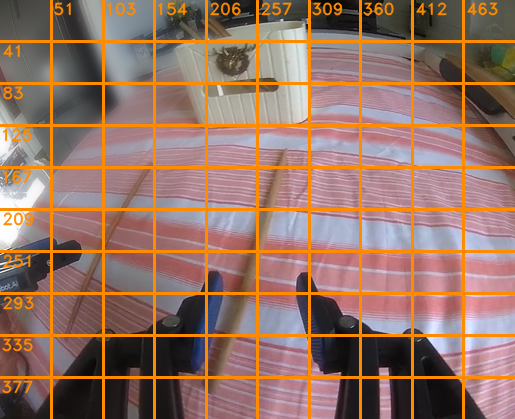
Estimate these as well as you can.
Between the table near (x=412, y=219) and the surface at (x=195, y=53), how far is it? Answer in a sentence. The vector from the surface at (x=195, y=53) to the table near (x=412, y=219) has a length of 11.4in.
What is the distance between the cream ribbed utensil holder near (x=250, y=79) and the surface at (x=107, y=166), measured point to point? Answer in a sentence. Measured point to point, the cream ribbed utensil holder near (x=250, y=79) and the surface at (x=107, y=166) are 9.9in apart.
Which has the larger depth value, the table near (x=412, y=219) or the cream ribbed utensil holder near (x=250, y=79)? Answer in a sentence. In terms of distance to the camera, between the table near (x=412, y=219) and the cream ribbed utensil holder near (x=250, y=79) the larger belongs to the cream ribbed utensil holder.
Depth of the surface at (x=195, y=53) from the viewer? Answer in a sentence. Along the camera's viewing axis, the surface at (x=195, y=53) is 8.8in out.
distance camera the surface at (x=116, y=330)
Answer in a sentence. Measured from the camera, the surface at (x=116, y=330) is 5.8in away.
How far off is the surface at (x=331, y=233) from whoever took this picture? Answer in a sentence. Seen from the camera, the surface at (x=331, y=233) lies at a depth of 7.0in.
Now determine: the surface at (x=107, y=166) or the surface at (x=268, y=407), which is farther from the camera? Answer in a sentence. Of the surface at (x=107, y=166) and the surface at (x=268, y=407), the one with the larger depth is the surface at (x=107, y=166).
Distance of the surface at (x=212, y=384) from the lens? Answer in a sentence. The distance from the camera to the surface at (x=212, y=384) comes out to 4.6in.
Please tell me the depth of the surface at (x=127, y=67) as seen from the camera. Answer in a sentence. The camera is separated from the surface at (x=127, y=67) by 26.5in.
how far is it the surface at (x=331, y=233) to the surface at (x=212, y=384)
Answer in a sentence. The direct distance between the surface at (x=331, y=233) and the surface at (x=212, y=384) works out to 5.7in.
